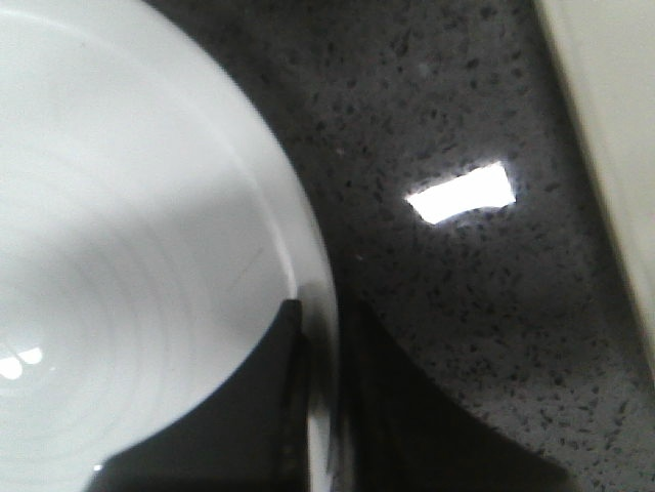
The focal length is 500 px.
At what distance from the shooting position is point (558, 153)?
114 millimetres

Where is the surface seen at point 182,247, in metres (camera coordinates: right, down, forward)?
(-0.036, 0.006, 0.123)

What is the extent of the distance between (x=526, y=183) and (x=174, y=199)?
0.082 metres

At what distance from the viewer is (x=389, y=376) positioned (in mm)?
86

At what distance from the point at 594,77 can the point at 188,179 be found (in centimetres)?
9.2

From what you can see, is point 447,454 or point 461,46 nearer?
point 447,454

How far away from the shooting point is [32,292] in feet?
0.418

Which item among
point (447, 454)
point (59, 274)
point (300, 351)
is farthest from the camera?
point (59, 274)

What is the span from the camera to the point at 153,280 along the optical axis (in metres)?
0.125

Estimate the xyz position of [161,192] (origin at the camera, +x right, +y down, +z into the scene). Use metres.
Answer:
(-0.040, -0.007, 0.120)

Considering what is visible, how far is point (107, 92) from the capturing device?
115 millimetres

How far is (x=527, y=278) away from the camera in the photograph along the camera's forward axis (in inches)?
4.74

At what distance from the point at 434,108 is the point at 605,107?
0.035m

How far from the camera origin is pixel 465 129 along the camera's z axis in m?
0.114

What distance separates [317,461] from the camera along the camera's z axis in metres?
0.123

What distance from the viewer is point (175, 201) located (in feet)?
0.394

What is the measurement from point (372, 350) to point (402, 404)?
0.021 meters

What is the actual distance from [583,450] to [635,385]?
21mm

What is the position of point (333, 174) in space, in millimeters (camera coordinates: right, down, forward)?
(1, -11, 118)

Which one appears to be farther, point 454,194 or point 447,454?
point 454,194

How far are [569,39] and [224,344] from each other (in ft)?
0.346

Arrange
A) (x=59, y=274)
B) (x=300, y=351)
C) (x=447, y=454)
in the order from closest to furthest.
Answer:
(x=447, y=454)
(x=300, y=351)
(x=59, y=274)
